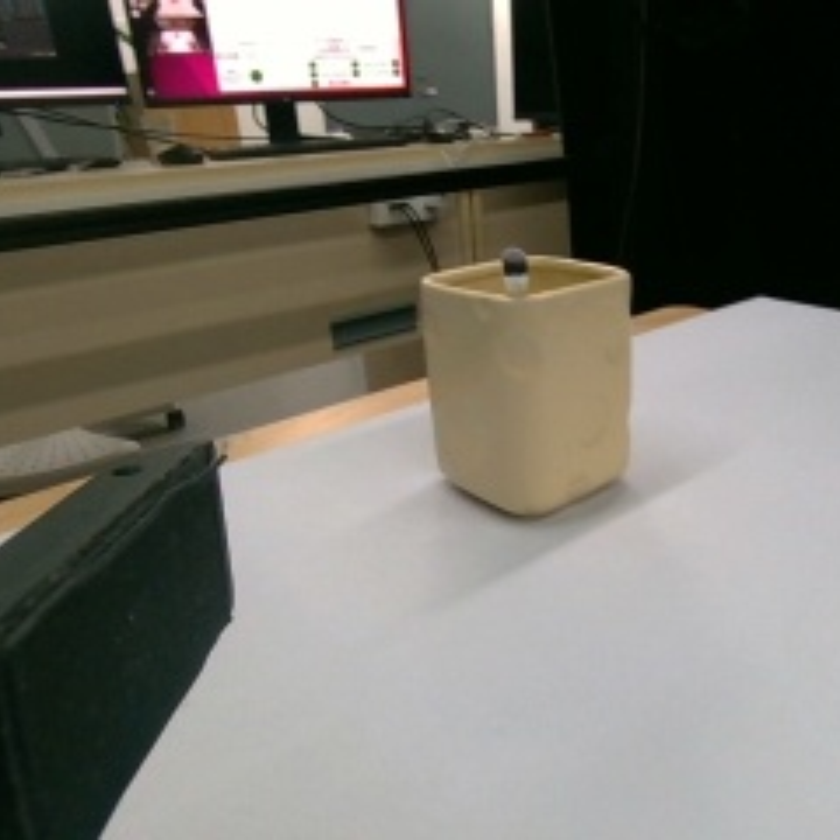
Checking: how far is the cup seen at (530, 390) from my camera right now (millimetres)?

The cup seen at (530, 390) sits about 332 millimetres away.

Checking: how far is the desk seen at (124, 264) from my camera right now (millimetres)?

The desk seen at (124, 264) sits about 1325 millimetres away.

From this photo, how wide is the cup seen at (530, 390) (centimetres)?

Approximately 9.8 centimetres.

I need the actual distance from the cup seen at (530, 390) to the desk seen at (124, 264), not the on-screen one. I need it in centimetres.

They're about 123.5 centimetres apart.

